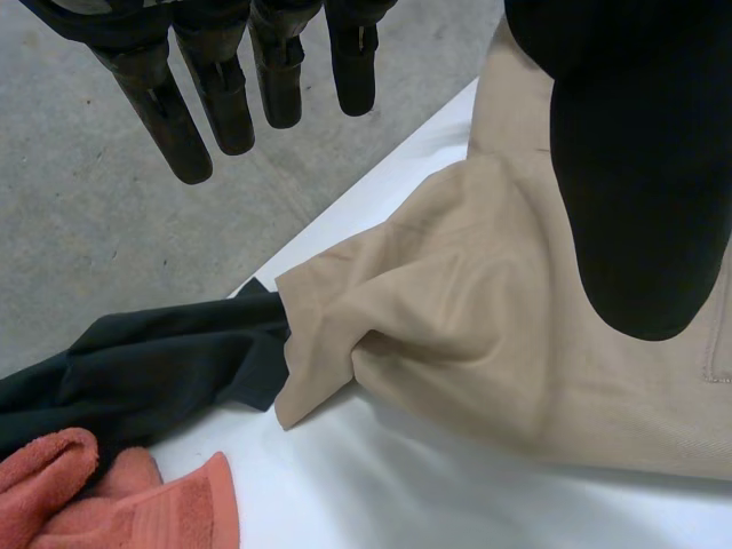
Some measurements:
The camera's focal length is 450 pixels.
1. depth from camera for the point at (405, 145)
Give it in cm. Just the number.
77.0
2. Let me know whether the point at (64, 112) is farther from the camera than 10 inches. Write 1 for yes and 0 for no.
1
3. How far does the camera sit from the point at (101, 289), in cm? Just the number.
61.7
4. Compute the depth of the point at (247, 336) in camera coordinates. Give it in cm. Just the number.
36.9
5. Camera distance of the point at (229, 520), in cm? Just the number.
27.9
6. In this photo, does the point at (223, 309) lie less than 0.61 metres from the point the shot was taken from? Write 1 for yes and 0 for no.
1
